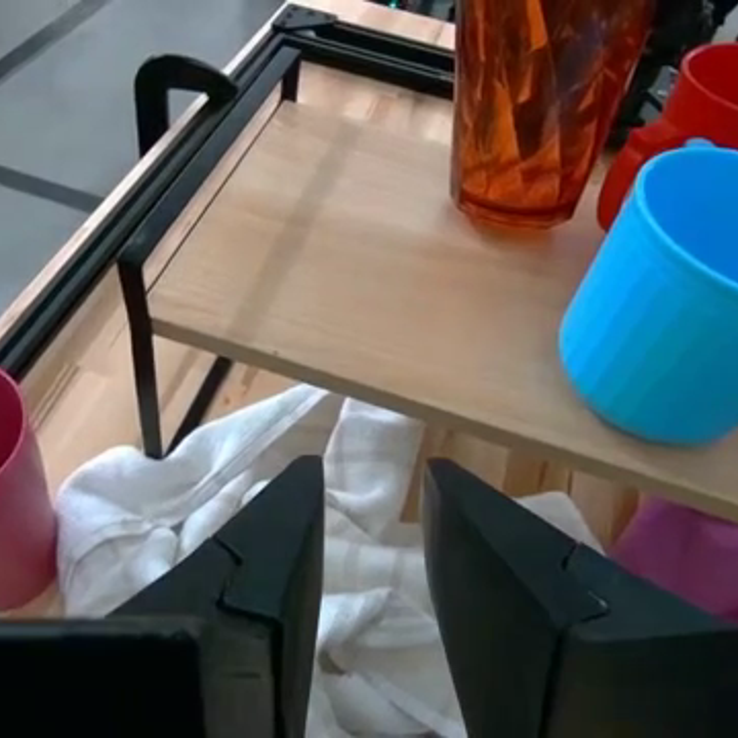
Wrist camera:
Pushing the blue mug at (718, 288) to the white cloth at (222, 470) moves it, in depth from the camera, farther
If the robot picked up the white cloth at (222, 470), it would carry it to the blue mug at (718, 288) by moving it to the right in the frame.
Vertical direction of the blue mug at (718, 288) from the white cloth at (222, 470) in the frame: up
